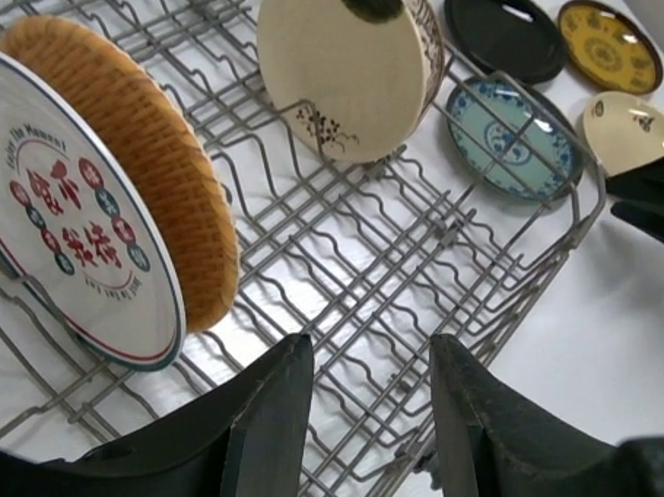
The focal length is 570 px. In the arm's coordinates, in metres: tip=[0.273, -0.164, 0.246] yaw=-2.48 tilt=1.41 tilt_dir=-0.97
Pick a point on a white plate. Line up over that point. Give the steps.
White plate: pixel (51, 196)
Going straight down, the gripper lands at: (249, 486)
Gap right in the picture ~ -0.125 m
Gap up in the picture ~ 0.120 m
Picture right, in the arm's axes = (cos(yaw), sin(yaw)) = (cos(-2.48), sin(-2.48)) = (-0.789, -0.614)
Picture up, in the arm's axes = (-sin(yaw), cos(yaw)) = (0.614, -0.789)
Move = gap right * picture right + gap up * picture up = -0.125 * (-0.789, -0.614) + 0.120 * (0.614, -0.789) = (0.172, -0.018) m
New position = tip + move = (0.273, -0.164) + (0.172, -0.018) = (0.445, -0.182) m
Distance to move = sqrt(0.172**2 + (-0.018)**2) = 0.173 m
Lined up to begin with (within 0.02 m)? 0.173 >= 0.02, so no
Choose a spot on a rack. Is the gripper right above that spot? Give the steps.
Rack: pixel (388, 254)
Going straight down, the gripper lands at: (249, 486)
Gap right in the picture ~ 0.089 m
Gap up in the picture ~ 0.179 m
Picture right, in the arm's axes = (cos(yaw), sin(yaw)) = (cos(-2.48), sin(-2.48)) = (-0.789, -0.614)
Picture up, in the arm's axes = (-sin(yaw), cos(yaw)) = (0.614, -0.789)
Move = gap right * picture right + gap up * picture up = 0.089 * (-0.789, -0.614) + 0.179 * (0.614, -0.789) = (0.040, -0.196) m
New position = tip + move = (0.273, -0.164) + (0.040, -0.196) = (0.313, -0.360) m
Distance to move = sqrt(0.040**2 + (-0.196)**2) = 0.200 m
Lined up (within 0.02 m)? 0.200 >= 0.02, so no
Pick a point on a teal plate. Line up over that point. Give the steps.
Teal plate: pixel (476, 130)
Going straight down, the gripper lands at: (249, 486)
Gap right in the picture ~ 0.176 m
Gap up in the picture ~ 0.332 m
Picture right, in the arm's axes = (cos(yaw), sin(yaw)) = (cos(-2.48), sin(-2.48)) = (-0.789, -0.614)
Picture up, in the arm's axes = (-sin(yaw), cos(yaw)) = (0.614, -0.789)
Move = gap right * picture right + gap up * picture up = 0.176 * (-0.789, -0.614) + 0.332 * (0.614, -0.789) = (0.065, -0.370) m
New position = tip + move = (0.273, -0.164) + (0.065, -0.370) = (0.338, -0.534) m
Distance to move = sqrt(0.065**2 + (-0.370)**2) = 0.376 m
Lined up to begin with (within 0.02 m)? 0.376 >= 0.02, so no
